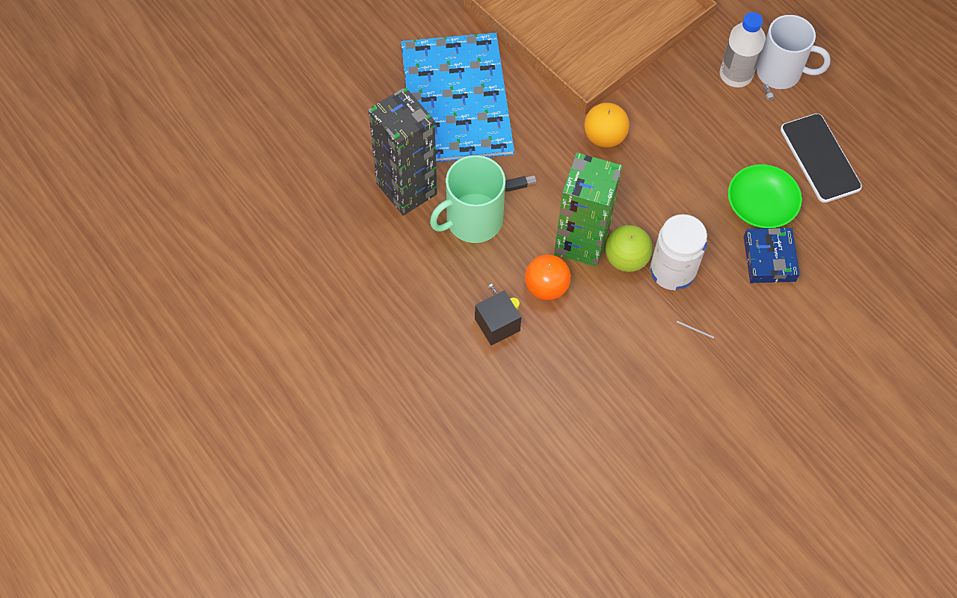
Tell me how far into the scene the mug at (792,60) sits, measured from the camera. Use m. 2.16 m
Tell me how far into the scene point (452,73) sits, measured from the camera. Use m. 2.22 m
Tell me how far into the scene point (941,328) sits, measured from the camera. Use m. 2.04 m
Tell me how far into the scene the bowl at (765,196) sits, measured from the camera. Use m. 2.13 m
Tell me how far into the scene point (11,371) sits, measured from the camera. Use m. 1.99 m
